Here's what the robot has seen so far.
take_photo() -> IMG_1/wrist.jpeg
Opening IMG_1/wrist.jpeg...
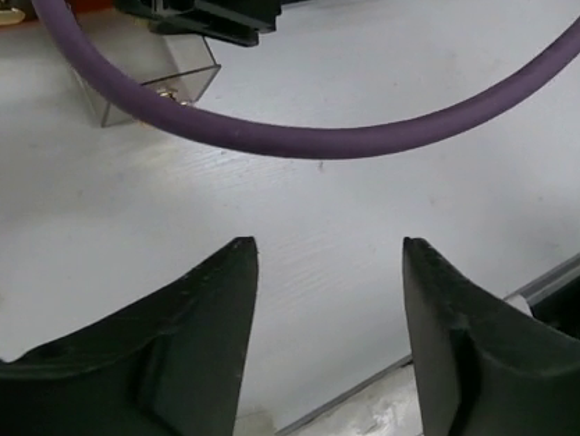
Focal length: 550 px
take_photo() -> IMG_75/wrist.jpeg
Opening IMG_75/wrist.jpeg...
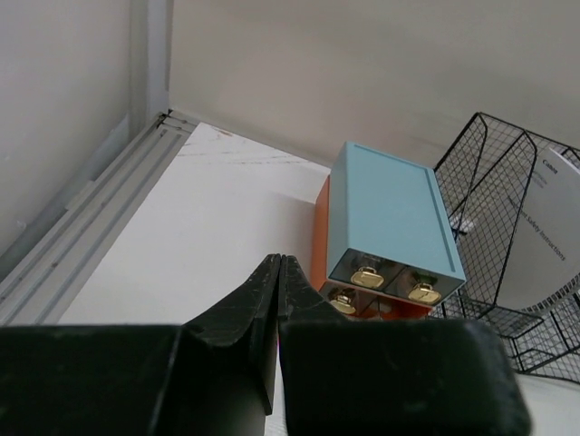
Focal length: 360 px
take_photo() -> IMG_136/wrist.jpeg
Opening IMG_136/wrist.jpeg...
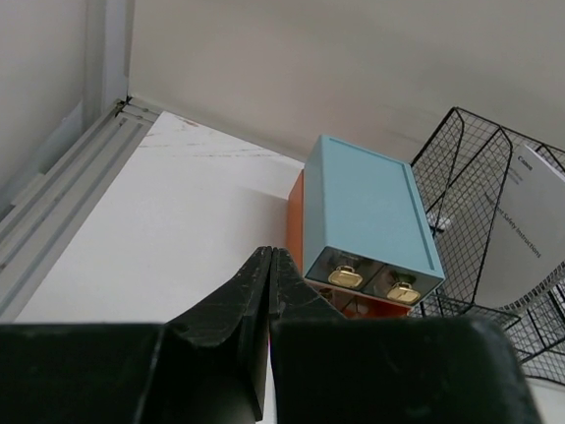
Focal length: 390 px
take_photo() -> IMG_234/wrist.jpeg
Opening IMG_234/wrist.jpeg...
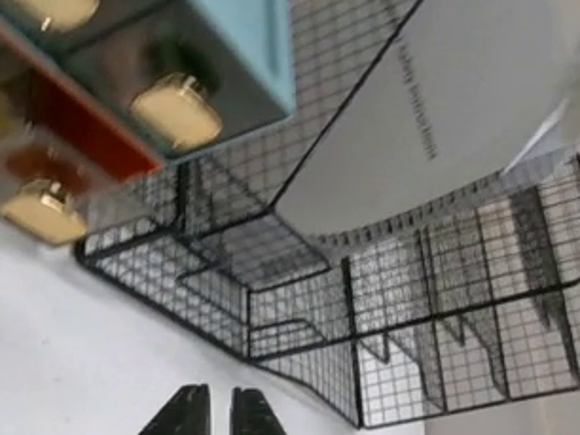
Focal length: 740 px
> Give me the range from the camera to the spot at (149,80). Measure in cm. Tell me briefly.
31.9 cm from the camera.
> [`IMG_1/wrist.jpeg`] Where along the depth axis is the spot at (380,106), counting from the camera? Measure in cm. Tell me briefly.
It's 51.7 cm away.
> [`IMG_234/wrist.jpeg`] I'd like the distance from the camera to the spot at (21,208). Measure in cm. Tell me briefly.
Estimated at 32.8 cm.
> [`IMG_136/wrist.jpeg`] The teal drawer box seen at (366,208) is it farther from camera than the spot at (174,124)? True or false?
False.
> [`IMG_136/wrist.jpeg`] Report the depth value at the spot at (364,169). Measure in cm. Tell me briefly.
That's 57.2 cm.
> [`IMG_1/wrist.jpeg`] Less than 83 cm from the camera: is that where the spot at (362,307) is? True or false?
True.
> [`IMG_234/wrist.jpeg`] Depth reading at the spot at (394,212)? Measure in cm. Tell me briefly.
The spot at (394,212) sits about 50.1 cm away.
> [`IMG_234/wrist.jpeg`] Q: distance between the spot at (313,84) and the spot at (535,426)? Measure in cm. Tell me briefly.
approx 53.8 cm
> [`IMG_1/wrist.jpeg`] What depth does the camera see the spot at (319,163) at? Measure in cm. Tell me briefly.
I'd estimate 47.7 cm.
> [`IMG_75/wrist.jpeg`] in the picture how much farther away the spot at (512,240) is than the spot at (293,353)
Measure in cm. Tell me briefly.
The spot at (512,240) sits 50.4 cm further back.
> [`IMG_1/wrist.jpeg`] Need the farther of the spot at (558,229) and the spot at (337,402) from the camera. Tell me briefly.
My answer is the spot at (558,229).
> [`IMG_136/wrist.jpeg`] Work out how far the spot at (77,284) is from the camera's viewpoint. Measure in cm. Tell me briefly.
Somewhere near 45.4 cm.
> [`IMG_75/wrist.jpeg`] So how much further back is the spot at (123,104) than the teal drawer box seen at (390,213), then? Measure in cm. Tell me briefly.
It's 24.6 cm farther away.
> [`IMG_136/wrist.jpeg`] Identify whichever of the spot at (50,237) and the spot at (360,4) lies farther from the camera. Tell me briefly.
The spot at (360,4), by depth.
